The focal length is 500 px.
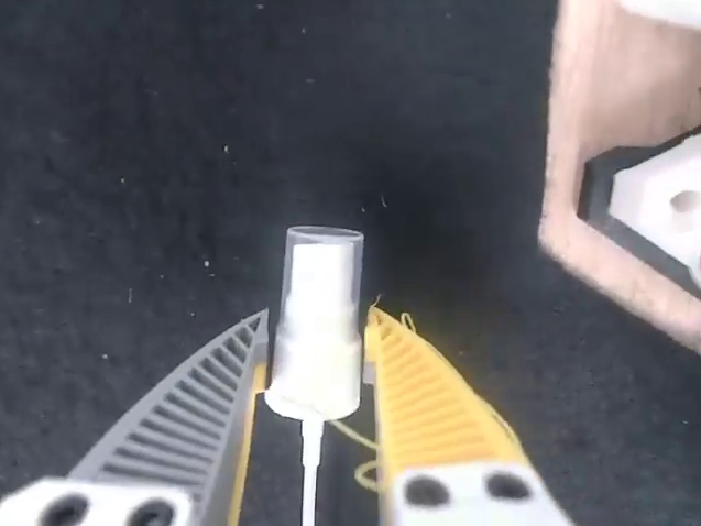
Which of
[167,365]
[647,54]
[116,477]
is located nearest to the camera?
[116,477]

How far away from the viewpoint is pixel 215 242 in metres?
0.135

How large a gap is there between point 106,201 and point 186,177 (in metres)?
0.025

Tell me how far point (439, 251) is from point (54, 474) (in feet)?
0.459

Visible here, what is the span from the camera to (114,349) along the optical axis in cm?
14.5

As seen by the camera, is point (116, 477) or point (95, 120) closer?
point (116, 477)

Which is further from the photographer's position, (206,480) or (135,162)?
(135,162)

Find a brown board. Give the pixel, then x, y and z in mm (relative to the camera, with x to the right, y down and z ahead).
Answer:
[614,87], at (60, -40, 116)

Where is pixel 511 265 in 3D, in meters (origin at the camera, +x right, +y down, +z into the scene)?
(0.041, 0.001, 0.131)

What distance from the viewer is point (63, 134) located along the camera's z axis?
0.450ft

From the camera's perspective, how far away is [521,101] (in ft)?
0.399

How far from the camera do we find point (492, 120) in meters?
0.123

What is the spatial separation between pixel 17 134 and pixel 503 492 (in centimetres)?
15.0

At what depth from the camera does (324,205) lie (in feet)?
0.436

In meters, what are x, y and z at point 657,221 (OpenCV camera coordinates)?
(0.062, -0.008, 0.103)

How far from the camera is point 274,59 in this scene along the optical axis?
12.7cm

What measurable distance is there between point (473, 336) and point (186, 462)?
8.1cm

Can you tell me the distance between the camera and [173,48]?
12.9cm
